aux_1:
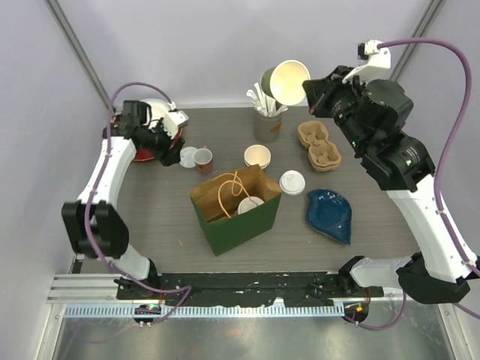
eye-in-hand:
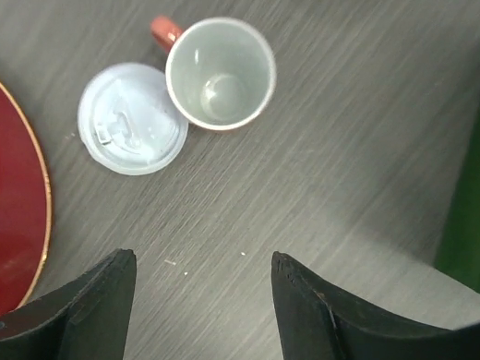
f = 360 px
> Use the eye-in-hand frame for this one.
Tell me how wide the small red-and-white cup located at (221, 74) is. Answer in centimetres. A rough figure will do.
7
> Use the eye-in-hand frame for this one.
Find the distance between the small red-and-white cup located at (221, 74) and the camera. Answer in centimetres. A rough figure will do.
30
